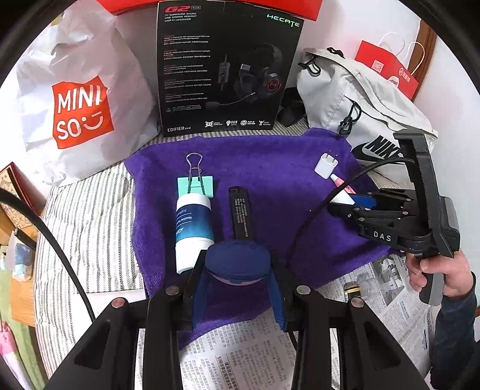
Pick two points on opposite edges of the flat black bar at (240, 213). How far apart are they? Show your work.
Actual span: about 2.2 cm
Edges: (231, 215), (250, 212)
Span in the image = sqrt((250 - 231)^2 + (215 - 212)^2) = 19 px
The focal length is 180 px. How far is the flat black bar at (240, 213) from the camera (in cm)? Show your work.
Depth = focal length * actual span / span in the image = 180 * 2.2 / 19 = 20.8 cm
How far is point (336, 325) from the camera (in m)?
0.063
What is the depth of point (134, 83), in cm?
16.1
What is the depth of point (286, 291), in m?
0.078
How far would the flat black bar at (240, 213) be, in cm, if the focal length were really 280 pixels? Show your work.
Depth = focal length * actual span / span in the image = 280 * 2.2 / 19 = 32.4 cm
